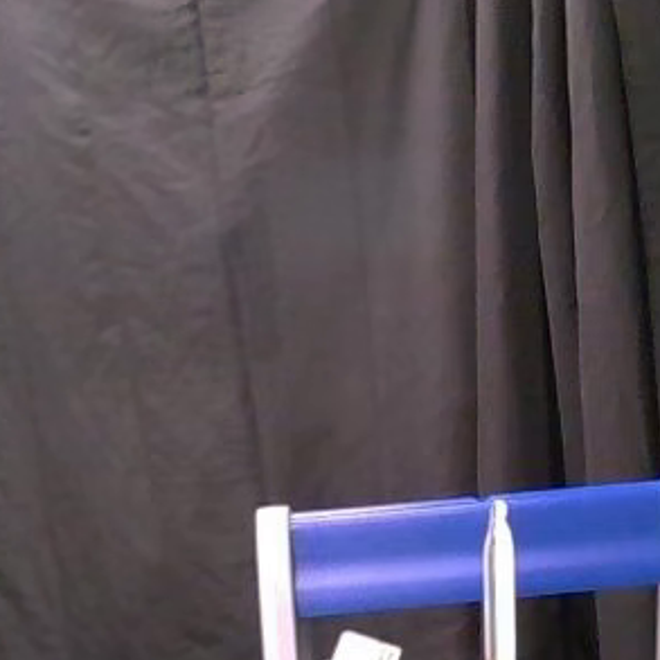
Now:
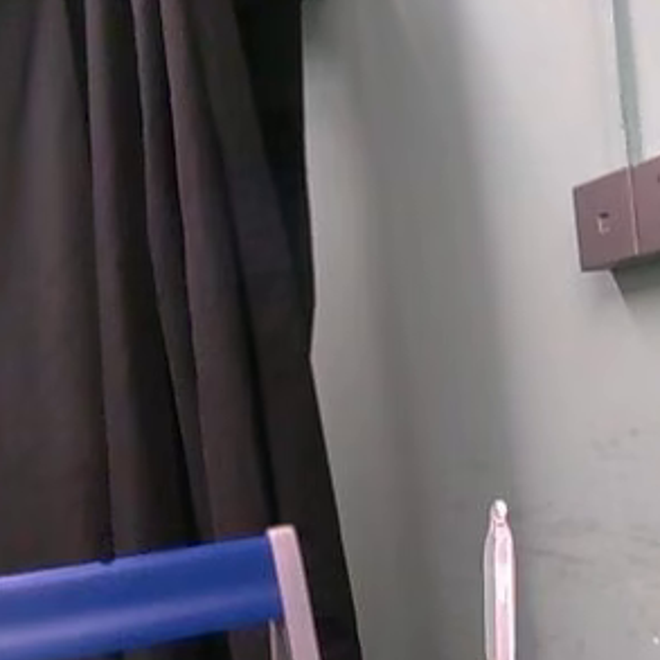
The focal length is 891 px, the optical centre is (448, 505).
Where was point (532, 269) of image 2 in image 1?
out of view
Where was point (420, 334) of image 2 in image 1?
out of view
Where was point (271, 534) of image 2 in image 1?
out of view
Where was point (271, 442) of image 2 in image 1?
[658, 380]
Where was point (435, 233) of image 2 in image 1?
out of view
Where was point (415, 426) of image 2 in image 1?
out of view
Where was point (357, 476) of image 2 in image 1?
out of view
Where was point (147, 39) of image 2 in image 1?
out of view
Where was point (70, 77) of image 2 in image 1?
out of view
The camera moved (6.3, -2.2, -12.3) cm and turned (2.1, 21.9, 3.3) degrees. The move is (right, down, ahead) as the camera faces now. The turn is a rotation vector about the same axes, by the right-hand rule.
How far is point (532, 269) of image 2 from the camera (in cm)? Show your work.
Same point in image 1: out of view, so can't triangulate
Depth ≈ 104.1 cm
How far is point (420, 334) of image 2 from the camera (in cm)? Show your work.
Same point in image 1: out of view, so can't triangulate
Depth ≈ 128.8 cm
